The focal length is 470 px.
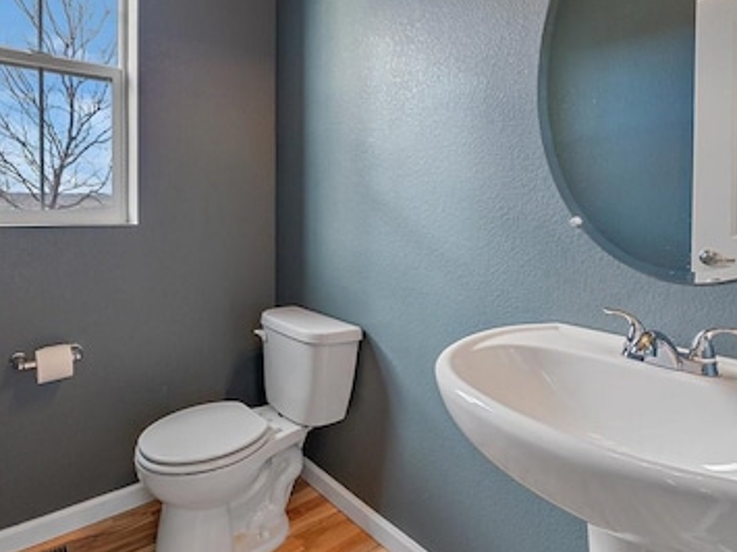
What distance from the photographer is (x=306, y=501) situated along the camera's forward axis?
6.16 feet

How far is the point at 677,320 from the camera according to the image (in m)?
0.95

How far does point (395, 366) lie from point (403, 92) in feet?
2.83

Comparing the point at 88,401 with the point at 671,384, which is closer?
the point at 671,384

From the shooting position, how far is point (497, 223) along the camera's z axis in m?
1.22

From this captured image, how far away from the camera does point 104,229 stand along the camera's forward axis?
1578 millimetres

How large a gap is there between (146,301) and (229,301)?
0.32 meters

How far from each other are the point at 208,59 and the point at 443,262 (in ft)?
3.94

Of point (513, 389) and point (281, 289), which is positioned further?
point (281, 289)

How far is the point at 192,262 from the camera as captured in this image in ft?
5.86

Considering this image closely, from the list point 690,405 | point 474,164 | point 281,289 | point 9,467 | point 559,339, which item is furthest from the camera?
point 281,289

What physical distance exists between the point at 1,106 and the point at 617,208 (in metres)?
1.81

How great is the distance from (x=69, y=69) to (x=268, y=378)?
4.28 ft

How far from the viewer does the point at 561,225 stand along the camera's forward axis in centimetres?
110

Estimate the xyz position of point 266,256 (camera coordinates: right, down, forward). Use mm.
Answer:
(-446, -97, 1995)

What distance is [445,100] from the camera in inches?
50.6

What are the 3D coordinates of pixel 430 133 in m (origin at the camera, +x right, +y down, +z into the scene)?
(0.18, -0.42, 1.34)

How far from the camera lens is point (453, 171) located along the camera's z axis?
1.29 metres

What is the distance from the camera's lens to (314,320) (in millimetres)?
1717

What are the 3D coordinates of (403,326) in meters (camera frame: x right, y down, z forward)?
(0.10, 0.15, 1.51)

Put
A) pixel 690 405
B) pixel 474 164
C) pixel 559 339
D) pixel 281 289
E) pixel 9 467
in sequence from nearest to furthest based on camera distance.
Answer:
pixel 690 405, pixel 559 339, pixel 474 164, pixel 9 467, pixel 281 289

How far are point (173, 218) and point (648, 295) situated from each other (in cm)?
151

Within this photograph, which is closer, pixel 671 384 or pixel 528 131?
pixel 671 384
